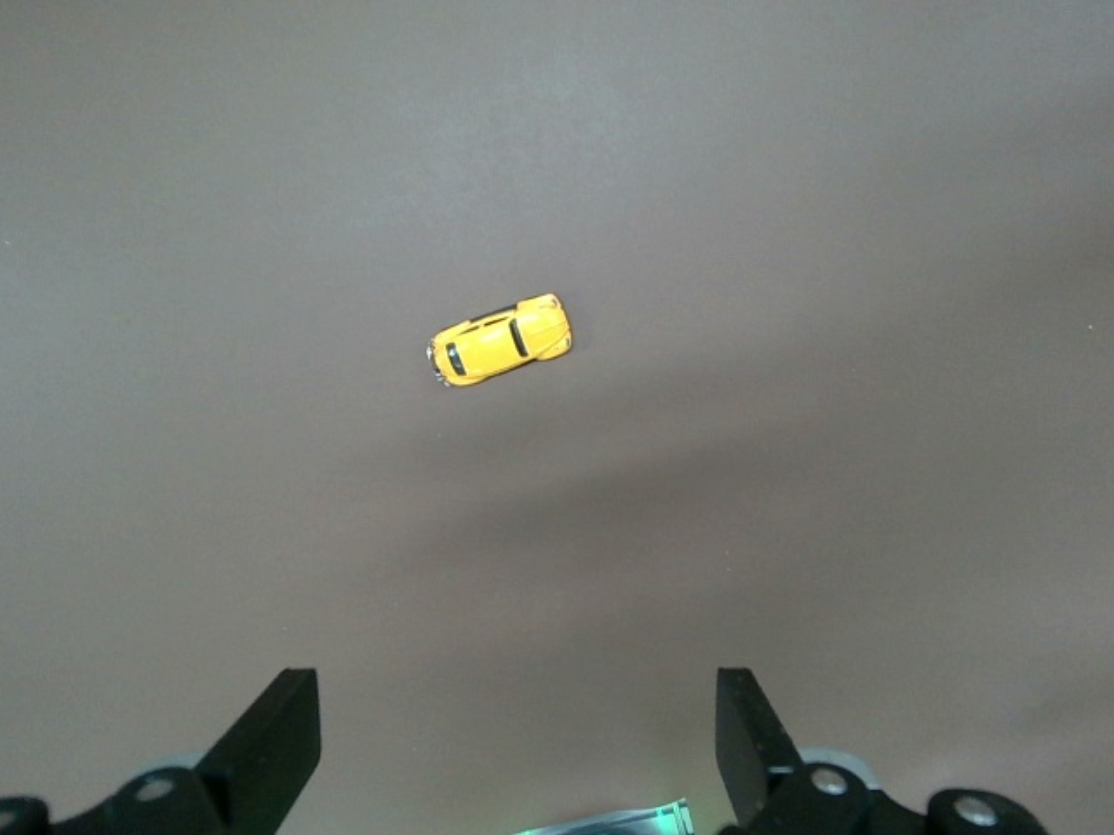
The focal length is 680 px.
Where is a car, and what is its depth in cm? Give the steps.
Pixel: (500, 340)
Edges: (433, 364), (567, 319)
Span in the image = √((567 − 433)² + (364 − 319)²) = 141 px
True span ≈ 10.7 cm
Distance = focal length × true span / span in the image = 680 × 10.7 / 141 = 51.6 cm
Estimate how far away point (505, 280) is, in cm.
51.6
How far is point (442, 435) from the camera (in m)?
0.55
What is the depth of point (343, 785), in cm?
63.8
